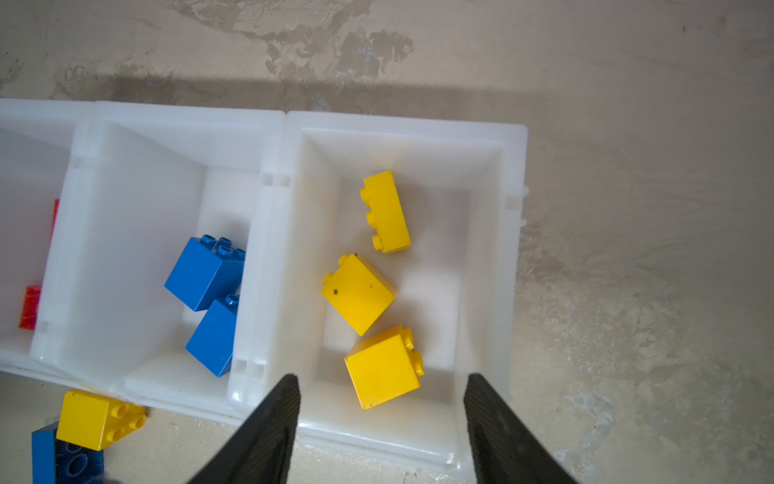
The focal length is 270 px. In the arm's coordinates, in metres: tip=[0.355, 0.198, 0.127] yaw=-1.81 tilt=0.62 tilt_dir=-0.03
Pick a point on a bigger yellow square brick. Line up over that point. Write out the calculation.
Bigger yellow square brick: at (385, 368)
Spot straight below the gripper: (397, 343)
Error right in the image ≈ -0.008 m
Error up in the image ≈ -0.015 m
Image right, in the arm's axes = (cos(yaw), sin(yaw)) = (cos(-1.81), sin(-1.81)) = (-0.237, -0.972)
Image up, in the arm's axes = (-sin(yaw), cos(yaw)) = (0.972, -0.237)
Move = error right · image right + error up · image up = -0.008 · (-0.237, -0.972) + (-0.015) · (0.972, -0.237) = (-0.013, 0.011) m
Target = tip + move = (0.355, 0.198) + (-0.013, 0.011) = (0.342, 0.209) m
Distance to move = √((-0.013)² + 0.011²) = 0.017 m
Lined up before the move (within 0.02 m)? 0.017 < 0.02, so yes
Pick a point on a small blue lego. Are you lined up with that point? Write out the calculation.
Small blue lego: at (205, 276)
Spot straight below the gripper: (397, 343)
Error right in the image ≈ -0.132 m
Error up in the image ≈ 0.038 m
Image right, in the arm's axes = (cos(yaw), sin(yaw)) = (cos(-1.81), sin(-1.81)) = (-0.237, -0.972)
Image up, in the arm's axes = (-sin(yaw), cos(yaw)) = (0.972, -0.237)
Move = error right · image right + error up · image up = -0.132 · (-0.237, -0.972) + 0.038 · (0.972, -0.237) = (0.068, 0.119) m
Target = tip + move = (0.355, 0.198) + (0.068, 0.119) = (0.423, 0.317) m
Distance to move = √(0.068² + 0.119²) = 0.137 m
Lined up (within 0.02 m)? 0.137 ≥ 0.02, so no
